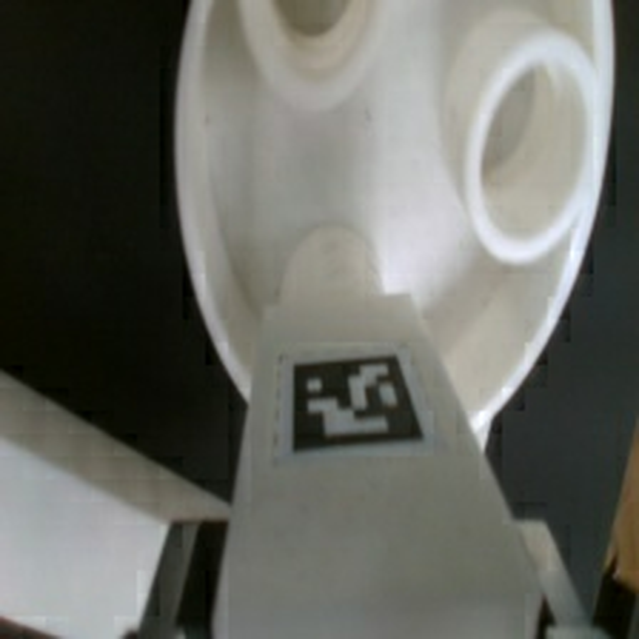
How far does the camera sit from the white round seat located at (243, 172), in centimetres? Just the number.
Answer:
13.0
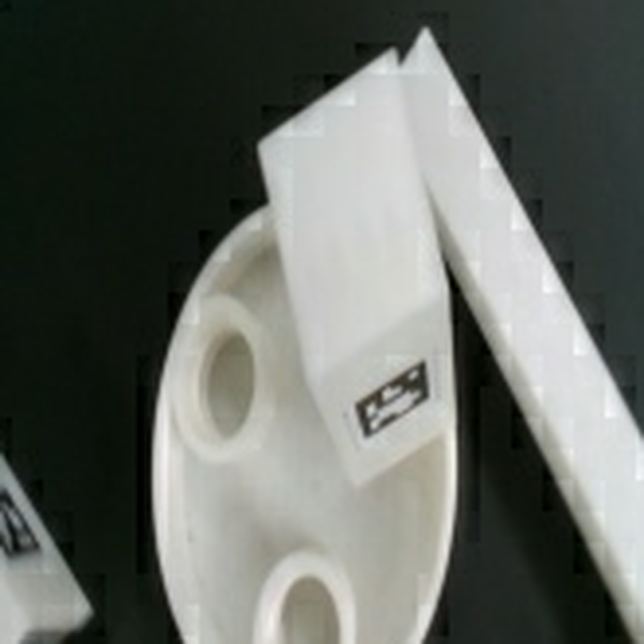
How far does the camera sit from the surface at (306, 560), in centimetres? Just the number.
Answer:
20.1
